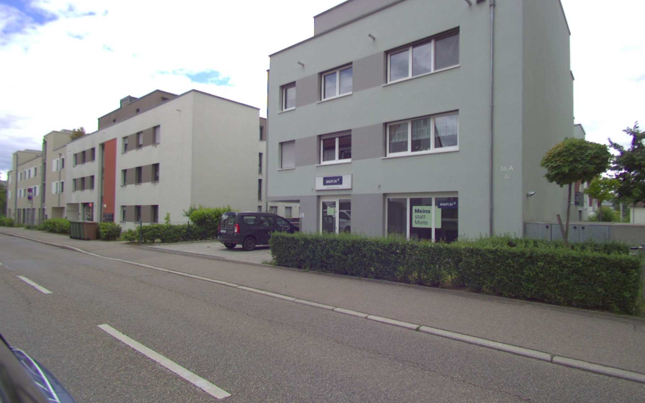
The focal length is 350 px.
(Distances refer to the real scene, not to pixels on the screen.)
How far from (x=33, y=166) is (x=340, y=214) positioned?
2384 inches

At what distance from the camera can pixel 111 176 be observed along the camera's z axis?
32.5 m

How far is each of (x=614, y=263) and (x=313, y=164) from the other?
11.9 meters

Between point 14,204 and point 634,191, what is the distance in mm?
85642

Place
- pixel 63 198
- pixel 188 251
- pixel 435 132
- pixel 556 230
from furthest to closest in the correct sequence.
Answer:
pixel 63 198 > pixel 188 251 > pixel 435 132 > pixel 556 230

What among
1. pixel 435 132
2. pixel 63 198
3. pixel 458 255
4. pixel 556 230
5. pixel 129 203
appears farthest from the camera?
pixel 63 198

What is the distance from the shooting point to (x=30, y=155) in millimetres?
64121

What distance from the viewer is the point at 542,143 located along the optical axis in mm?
12724

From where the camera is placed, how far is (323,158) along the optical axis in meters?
15.9

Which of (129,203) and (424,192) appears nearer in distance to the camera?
(424,192)

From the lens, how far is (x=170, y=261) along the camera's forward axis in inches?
464

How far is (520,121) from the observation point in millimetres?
10371

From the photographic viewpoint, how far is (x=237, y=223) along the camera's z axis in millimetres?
14483

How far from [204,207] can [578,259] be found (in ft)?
70.8

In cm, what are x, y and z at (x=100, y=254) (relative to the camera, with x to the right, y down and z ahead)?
(-905, 211, 1446)

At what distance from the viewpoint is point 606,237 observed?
918cm

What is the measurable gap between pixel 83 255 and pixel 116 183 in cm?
1946

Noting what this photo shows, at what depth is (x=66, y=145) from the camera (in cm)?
4779

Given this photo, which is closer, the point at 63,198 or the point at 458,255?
the point at 458,255

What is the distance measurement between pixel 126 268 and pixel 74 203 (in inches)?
1421

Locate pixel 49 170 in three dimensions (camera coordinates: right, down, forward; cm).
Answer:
(-3713, -408, 4823)

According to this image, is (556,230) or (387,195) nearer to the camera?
(556,230)

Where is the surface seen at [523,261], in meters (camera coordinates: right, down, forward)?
(3.49, 1.01, 6.10)
